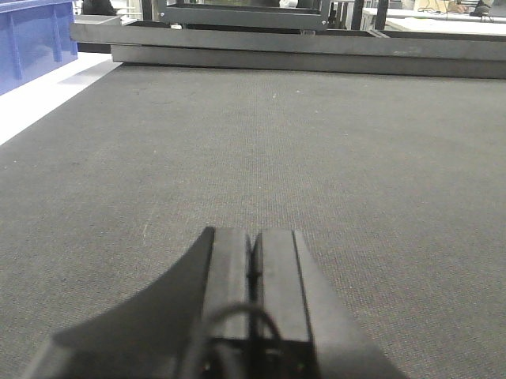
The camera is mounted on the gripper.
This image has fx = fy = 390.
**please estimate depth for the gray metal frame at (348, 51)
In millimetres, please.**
about 921 mm

